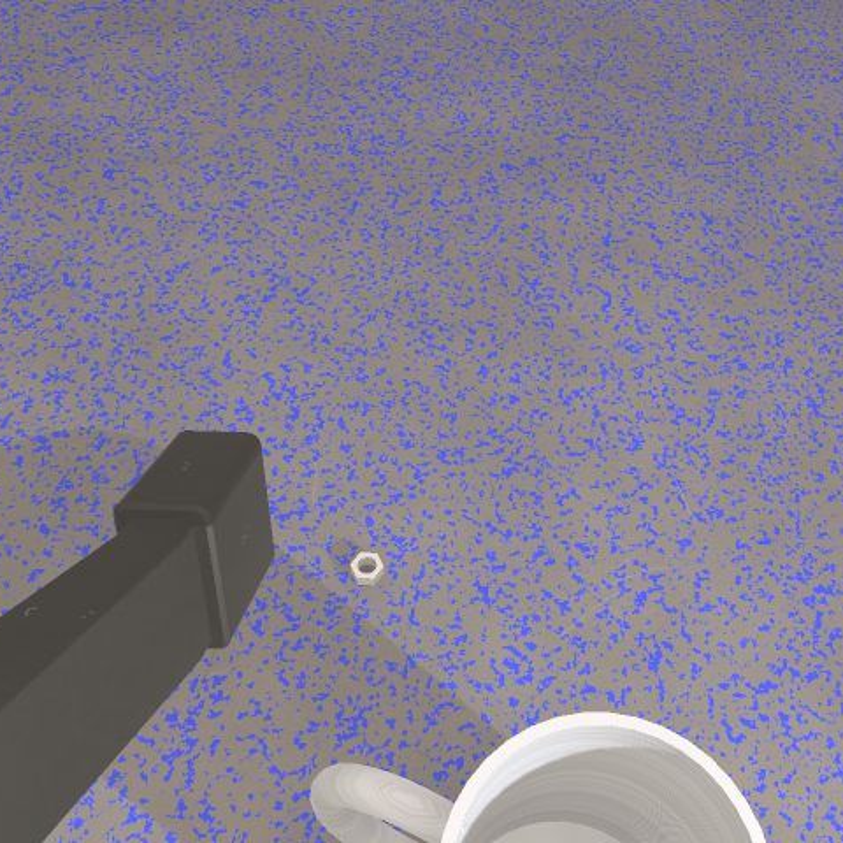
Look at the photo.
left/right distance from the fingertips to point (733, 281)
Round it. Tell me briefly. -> Around 0.06 m right.
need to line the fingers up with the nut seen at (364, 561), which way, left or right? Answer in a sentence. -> It's left for the nut seen at (364, 561).
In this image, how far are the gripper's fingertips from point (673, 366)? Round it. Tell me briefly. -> About 0.29 m straight-line.
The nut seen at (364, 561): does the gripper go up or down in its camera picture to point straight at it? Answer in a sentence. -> Camera frame says down.
